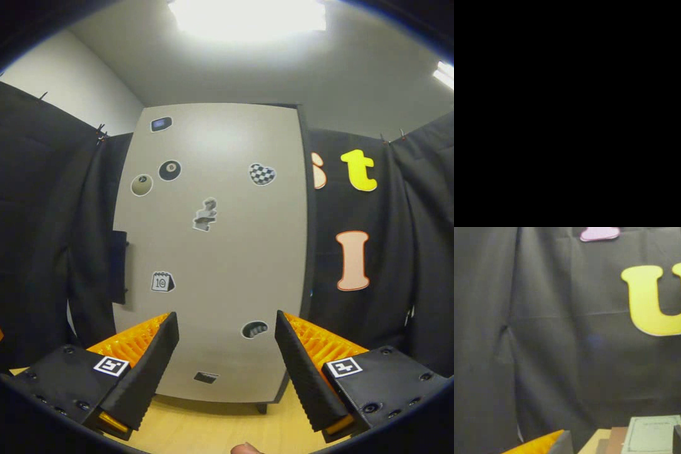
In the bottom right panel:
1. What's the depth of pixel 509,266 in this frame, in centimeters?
110.7cm from the camera.
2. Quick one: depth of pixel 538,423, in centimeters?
Maybe 109.5cm.
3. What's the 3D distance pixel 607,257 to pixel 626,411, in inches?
Approximately 29.9in.
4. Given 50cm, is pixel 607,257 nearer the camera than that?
no
